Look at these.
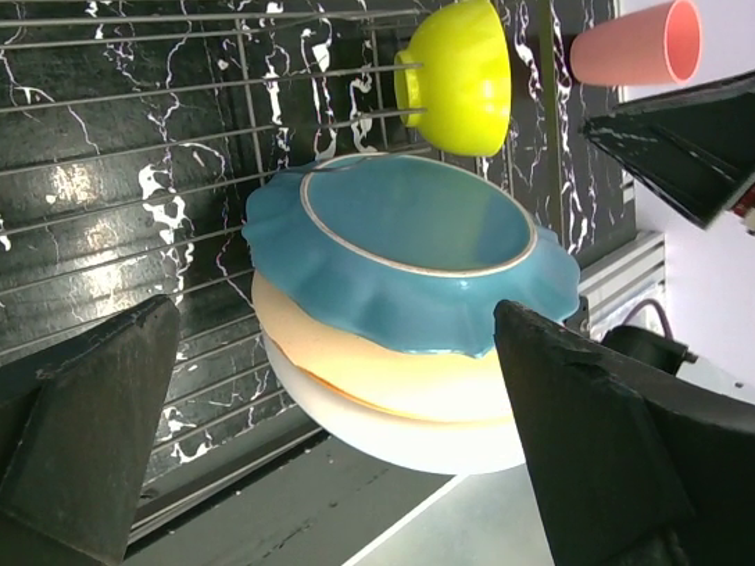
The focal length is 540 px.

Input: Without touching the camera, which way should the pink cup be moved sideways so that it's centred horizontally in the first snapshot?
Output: Left.
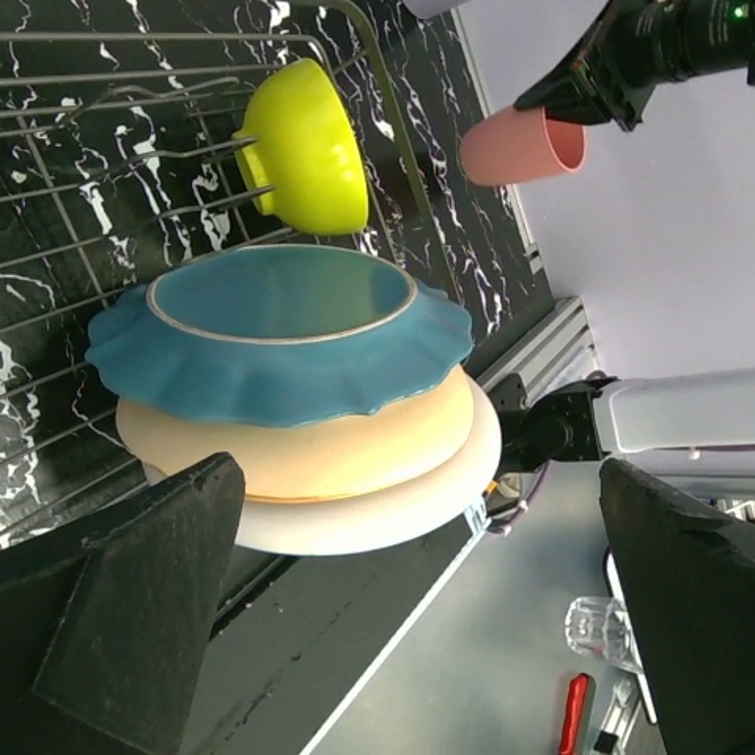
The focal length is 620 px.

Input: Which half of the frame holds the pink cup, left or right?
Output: Right.
